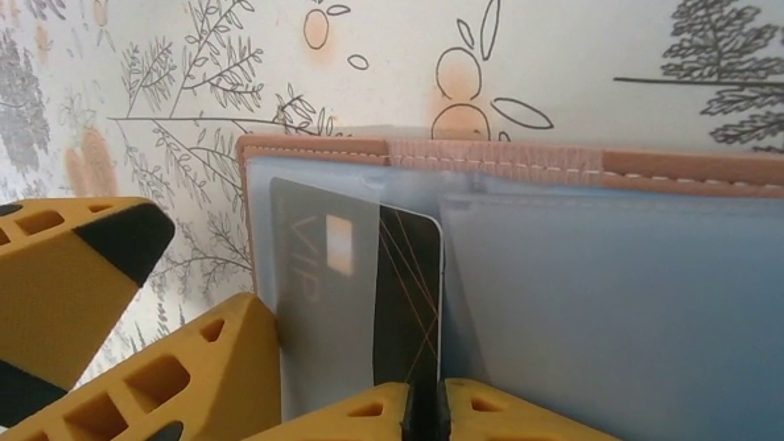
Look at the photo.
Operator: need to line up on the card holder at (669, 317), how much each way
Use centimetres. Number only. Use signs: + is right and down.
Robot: [3.2, -2.9]
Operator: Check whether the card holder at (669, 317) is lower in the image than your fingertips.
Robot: no
